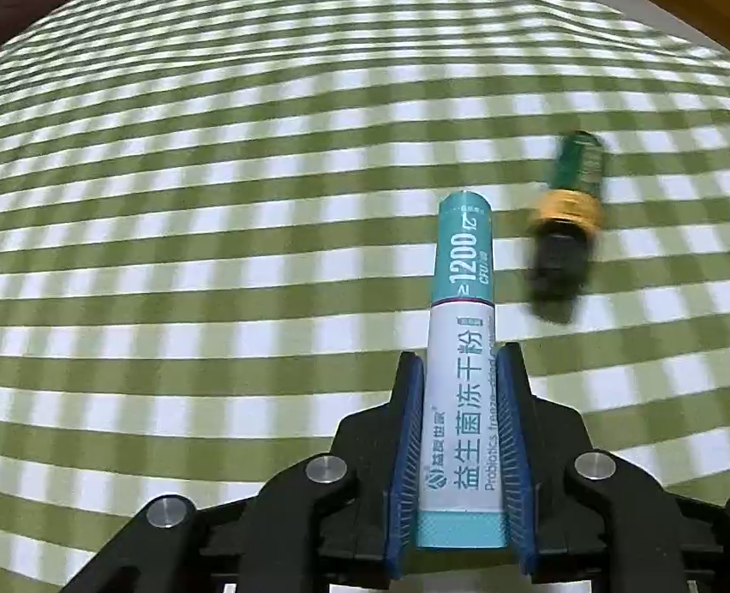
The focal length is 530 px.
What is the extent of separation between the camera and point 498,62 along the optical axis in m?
0.241

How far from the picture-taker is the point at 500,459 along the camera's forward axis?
0.102 meters

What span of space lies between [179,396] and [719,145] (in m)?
0.248

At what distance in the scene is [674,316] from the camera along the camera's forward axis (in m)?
0.156

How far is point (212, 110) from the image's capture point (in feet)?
0.826

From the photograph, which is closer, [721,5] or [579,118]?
[579,118]

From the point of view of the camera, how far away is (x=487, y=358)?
0.381 ft

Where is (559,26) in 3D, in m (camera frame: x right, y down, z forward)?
(0.119, -0.170, 0.283)

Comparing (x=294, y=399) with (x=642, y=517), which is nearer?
(x=642, y=517)

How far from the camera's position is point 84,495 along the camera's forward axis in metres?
0.147

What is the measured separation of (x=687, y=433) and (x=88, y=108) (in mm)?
337

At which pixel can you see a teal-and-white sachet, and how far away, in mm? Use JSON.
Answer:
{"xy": [463, 339], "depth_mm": 118}

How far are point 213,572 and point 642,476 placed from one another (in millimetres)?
68

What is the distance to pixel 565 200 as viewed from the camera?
0.163 metres

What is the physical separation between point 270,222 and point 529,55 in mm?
162

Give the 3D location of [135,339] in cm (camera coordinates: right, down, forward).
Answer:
(-8.4, 1.7, 17.8)

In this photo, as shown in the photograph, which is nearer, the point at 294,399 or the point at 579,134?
the point at 294,399

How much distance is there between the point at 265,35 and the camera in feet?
1.051
